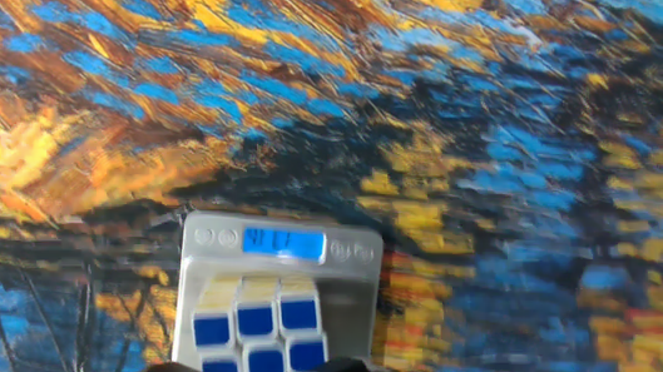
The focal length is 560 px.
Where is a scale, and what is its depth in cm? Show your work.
Pixel: (263, 263)
Edge pixels: (178, 294), (373, 315)
Size in the image = √((373 − 178)² + (315 − 294)²) = 196 px
Real size ≈ 10.4 cm
Distance from the camera = focal length × real size ÷ size in the image = 560 × 10.4 ÷ 196 = 29.7 cm
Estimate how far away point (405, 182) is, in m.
0.30
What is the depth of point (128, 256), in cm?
30.7
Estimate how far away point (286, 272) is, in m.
0.30
